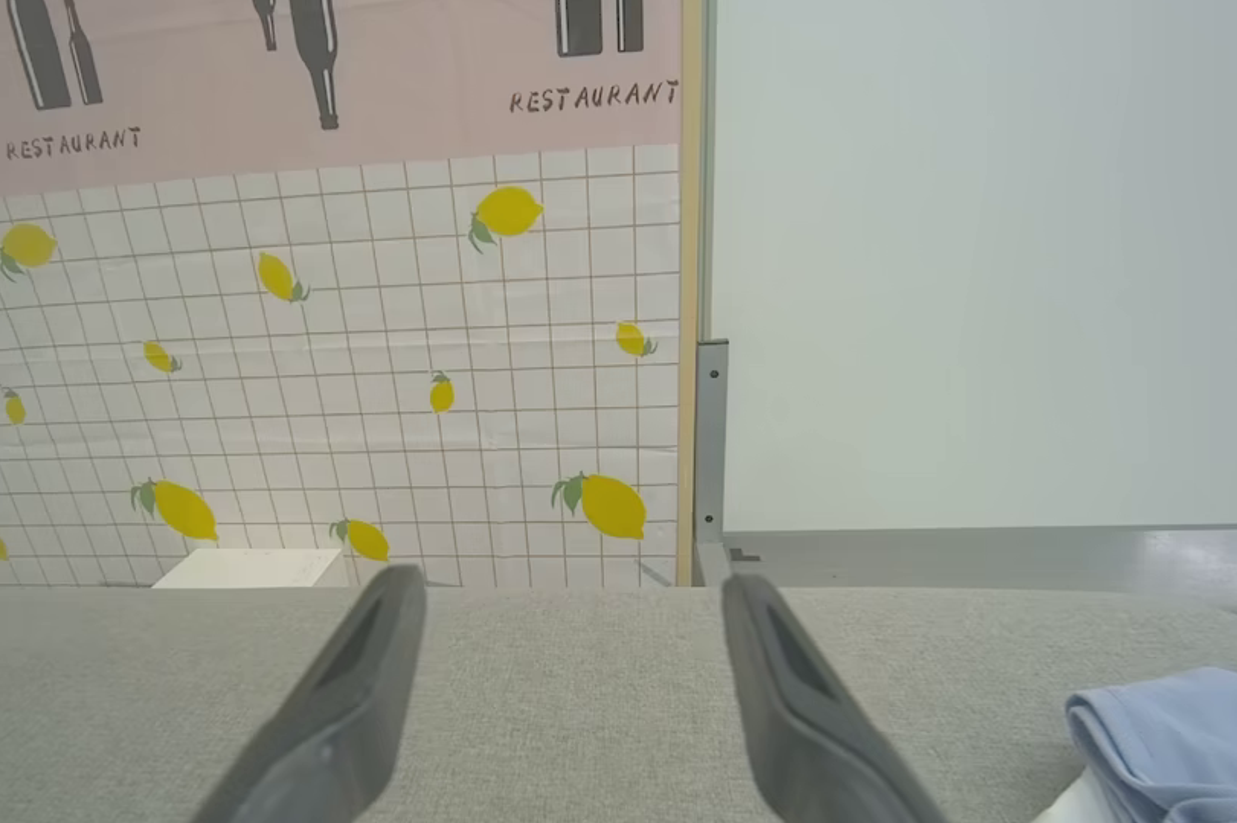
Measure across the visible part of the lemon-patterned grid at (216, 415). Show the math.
Physical span ≈ 46.5 cm
Opposite edges: (200, 178), (226, 545)
Apparent span = √((226 − 200)² + (545 − 178)²) = 368 px
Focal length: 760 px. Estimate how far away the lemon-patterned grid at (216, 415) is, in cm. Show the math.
Depth = focal length × physical span / apparent span = 760 × 46.5 / 368 = 96.0 cm
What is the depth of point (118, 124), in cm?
81.9
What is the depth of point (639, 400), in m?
0.89
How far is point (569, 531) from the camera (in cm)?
96.9
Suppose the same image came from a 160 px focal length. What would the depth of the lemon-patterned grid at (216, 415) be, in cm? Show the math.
Depth = focal length × physical span / apparent span = 160 × 46.5 / 368 = 20.2 cm
